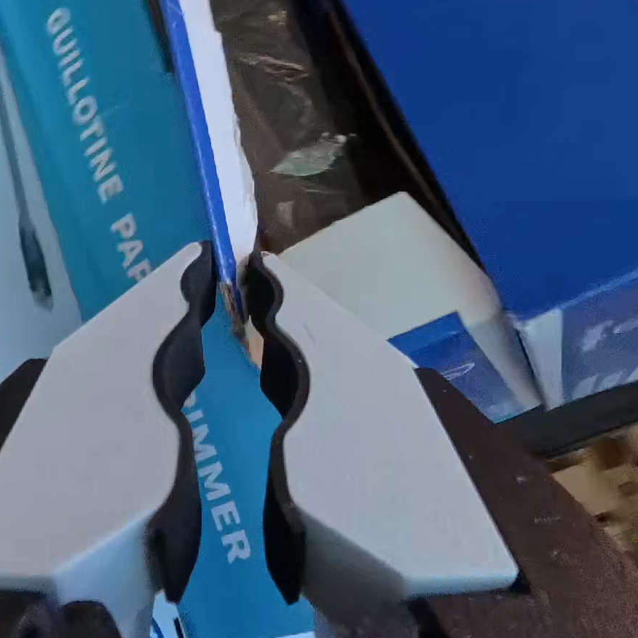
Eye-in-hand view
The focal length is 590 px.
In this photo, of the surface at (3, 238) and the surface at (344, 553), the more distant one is the surface at (3, 238).
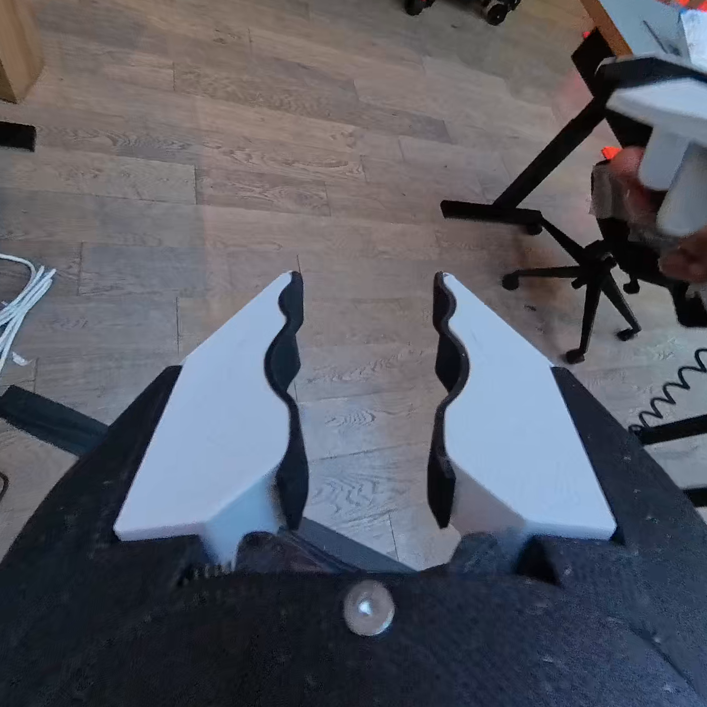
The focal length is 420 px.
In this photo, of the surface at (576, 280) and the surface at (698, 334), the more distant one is the surface at (698, 334).
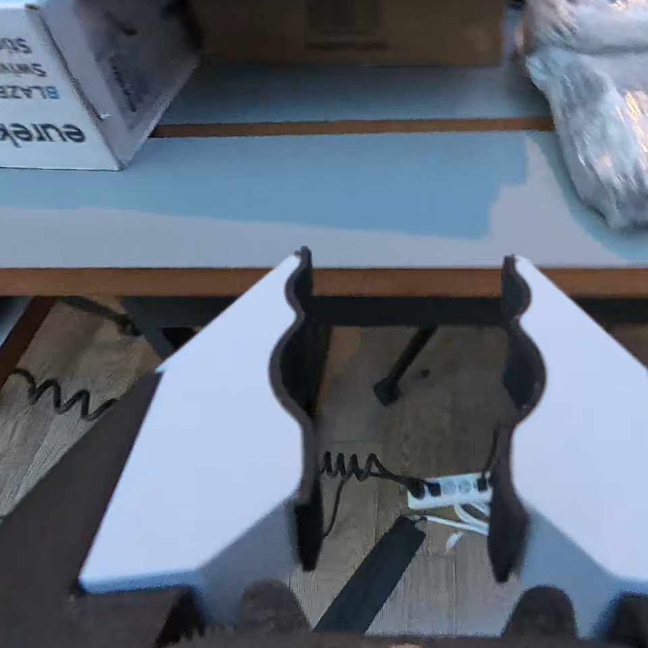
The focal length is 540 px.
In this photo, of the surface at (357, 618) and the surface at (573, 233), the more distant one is the surface at (357, 618).
